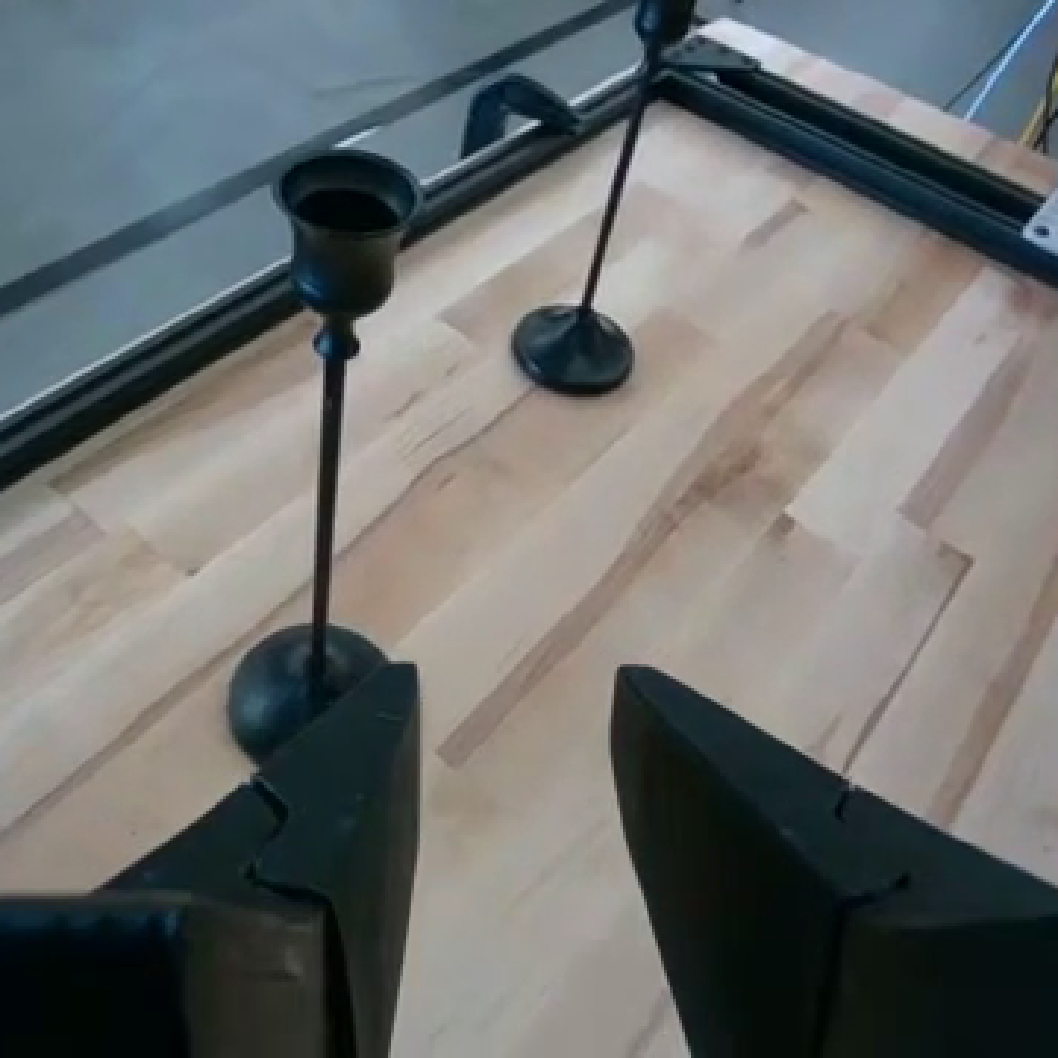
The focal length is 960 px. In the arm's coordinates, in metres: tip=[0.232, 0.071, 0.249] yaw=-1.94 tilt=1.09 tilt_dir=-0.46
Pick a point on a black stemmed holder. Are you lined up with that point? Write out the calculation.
Black stemmed holder: pixel (351, 195)
Where the gripper would land, going straight down: below the image
Error right in the image ≈ -0.026 m
Error up in the image ≈ 0.144 m
Image right, in the arm's axes = (cos(yaw), sin(yaw)) = (cos(-1.94), sin(-1.94)) = (-0.361, -0.933)
Image up, in the arm's axes = (-sin(yaw), cos(yaw)) = (0.933, -0.361)
Move = error right × image right + error up × image up = -0.026 × (-0.361, -0.933) + 0.144 × (0.933, -0.361) = (0.144, -0.028) m
New position = tip + move = (0.232, 0.071) + (0.144, -0.028) = (0.376, 0.043) m
Distance to move = √(0.144² + (-0.028)²) = 0.147 m
Lined up (within 0.02 m)? 0.147 ≥ 0.02, so no
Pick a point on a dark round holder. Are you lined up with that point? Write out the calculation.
Dark round holder: pixel (574, 351)
Where the gripper would land, going straight down: below the image
Error right in the image ≈ 0.103 m
Error up in the image ≈ 0.368 m
Image right, in the arm's axes = (cos(yaw), sin(yaw)) = (cos(-1.94), sin(-1.94)) = (-0.361, -0.933)
Image up, in the arm's axes = (-sin(yaw), cos(yaw)) = (0.933, -0.361)
Move = error right × image right + error up × image up = 0.103 × (-0.361, -0.933) + 0.368 × (0.933, -0.361) = (0.306, -0.229) m
New position = tip + move = (0.232, 0.071) + (0.306, -0.229) = (0.538, -0.158) m
Distance to move = √(0.306² + (-0.229)²) = 0.382 m
Lined up (within 0.02 m)? 0.382 ≥ 0.02, so no
